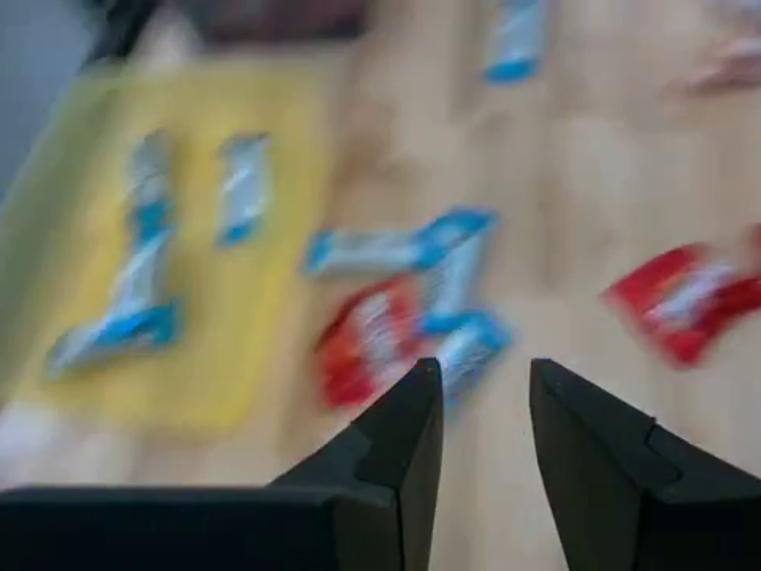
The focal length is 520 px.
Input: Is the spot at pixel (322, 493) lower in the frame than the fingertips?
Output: Yes.
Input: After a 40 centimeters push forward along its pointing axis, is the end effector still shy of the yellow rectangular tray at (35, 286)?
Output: no
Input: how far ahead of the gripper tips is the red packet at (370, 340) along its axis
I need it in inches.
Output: Along where the gripper points, the separation between its tips and the red packet at (370, 340) is 8.2 inches.
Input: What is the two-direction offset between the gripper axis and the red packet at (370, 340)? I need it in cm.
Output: The in-plane displacement from the gripper axis to the red packet at (370, 340) amounts to 5.7 centimeters left and 9.1 centimeters down.
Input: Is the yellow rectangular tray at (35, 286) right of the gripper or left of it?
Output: In the photo, the yellow rectangular tray at (35, 286) is found to the left of the gripper.
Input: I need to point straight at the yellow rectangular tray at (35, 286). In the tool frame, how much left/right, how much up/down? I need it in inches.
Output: Aligning the claw with the yellow rectangular tray at (35, 286) in the gripper frame takes 12.2 inches left and 2.7 inches down.
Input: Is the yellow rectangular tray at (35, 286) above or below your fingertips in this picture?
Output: In the picture, the yellow rectangular tray at (35, 286) is above the fingertips.
